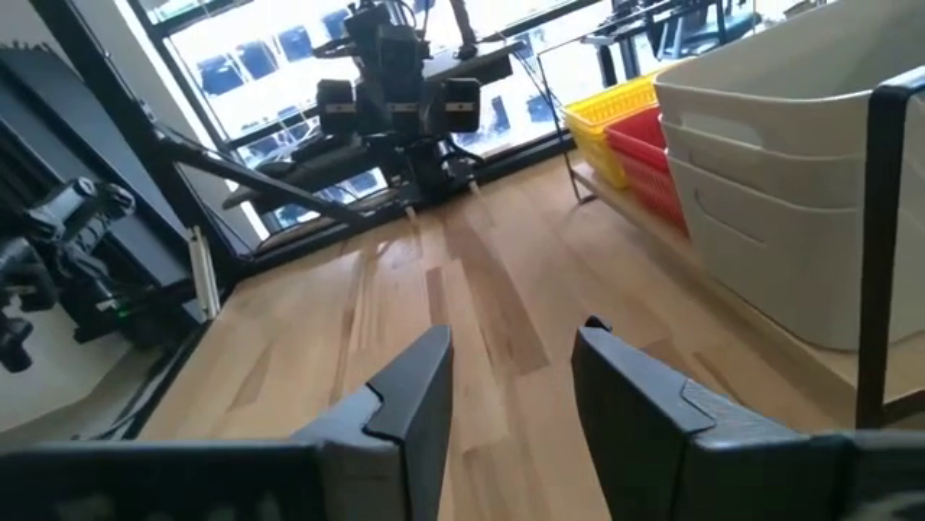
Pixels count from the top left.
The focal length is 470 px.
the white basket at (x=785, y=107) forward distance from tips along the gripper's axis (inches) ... 3.8
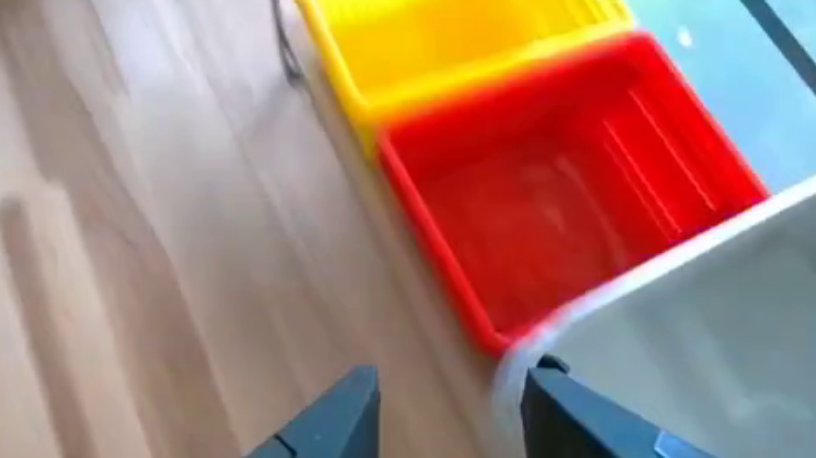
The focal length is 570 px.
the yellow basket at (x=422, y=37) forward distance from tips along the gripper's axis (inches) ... 11.9
